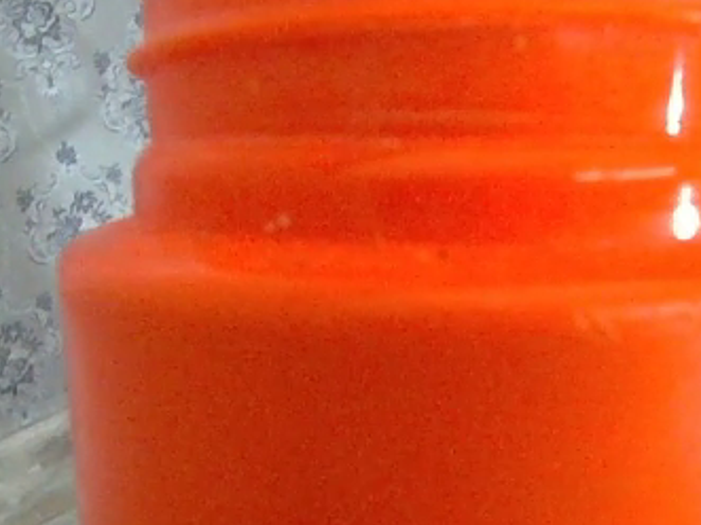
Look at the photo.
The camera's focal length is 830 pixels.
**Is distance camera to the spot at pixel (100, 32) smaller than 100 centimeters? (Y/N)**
Y

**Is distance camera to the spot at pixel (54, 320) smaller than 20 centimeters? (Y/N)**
N

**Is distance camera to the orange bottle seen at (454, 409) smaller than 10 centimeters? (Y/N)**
Y

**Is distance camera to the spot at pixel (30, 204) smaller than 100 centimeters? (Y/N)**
Y

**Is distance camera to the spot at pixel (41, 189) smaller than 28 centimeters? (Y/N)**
N

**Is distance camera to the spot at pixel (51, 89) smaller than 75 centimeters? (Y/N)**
Y

